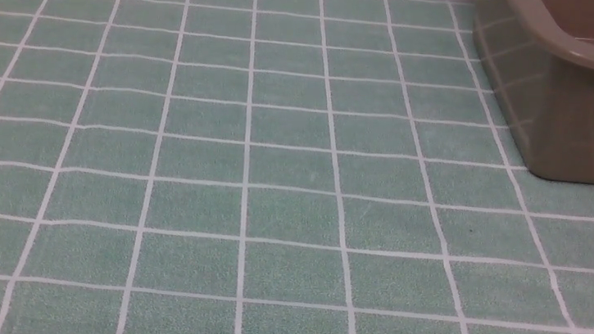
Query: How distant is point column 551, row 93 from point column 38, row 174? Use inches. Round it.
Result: Roughly 10 inches in a straight line.
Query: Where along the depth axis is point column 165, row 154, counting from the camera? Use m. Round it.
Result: It's 0.39 meters away.
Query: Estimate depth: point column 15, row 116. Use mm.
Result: About 398 millimeters from the camera.
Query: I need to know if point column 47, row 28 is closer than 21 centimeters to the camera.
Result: No.
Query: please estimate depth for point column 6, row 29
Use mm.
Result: It's about 470 millimeters away.
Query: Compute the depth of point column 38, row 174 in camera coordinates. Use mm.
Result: The depth is 362 millimeters.
